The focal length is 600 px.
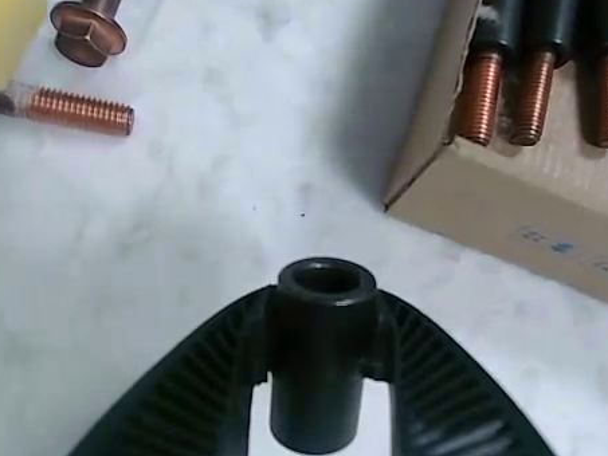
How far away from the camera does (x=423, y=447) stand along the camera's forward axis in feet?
0.283

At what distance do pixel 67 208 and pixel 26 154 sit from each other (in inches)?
0.80

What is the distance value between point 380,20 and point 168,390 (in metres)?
0.156

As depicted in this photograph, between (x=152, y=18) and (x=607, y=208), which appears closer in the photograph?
(x=607, y=208)

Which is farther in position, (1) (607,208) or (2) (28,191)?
(2) (28,191)

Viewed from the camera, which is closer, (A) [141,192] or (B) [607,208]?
(B) [607,208]

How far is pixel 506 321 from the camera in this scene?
0.586ft

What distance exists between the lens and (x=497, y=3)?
0.627ft

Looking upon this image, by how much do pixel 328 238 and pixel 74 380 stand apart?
0.255 feet

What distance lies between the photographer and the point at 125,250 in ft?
0.573

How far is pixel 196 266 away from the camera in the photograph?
17.5 centimetres

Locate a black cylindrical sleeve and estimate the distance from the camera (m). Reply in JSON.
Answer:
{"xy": [320, 382], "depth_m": 0.122}

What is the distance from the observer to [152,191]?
182mm

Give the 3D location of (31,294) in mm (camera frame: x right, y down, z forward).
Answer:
(-71, 18, 168)

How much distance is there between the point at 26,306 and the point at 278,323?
8.0cm

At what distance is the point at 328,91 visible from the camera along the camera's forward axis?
0.655 ft

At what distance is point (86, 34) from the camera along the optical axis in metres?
0.175

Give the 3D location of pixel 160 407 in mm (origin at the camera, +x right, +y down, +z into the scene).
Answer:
(-23, 28, 98)
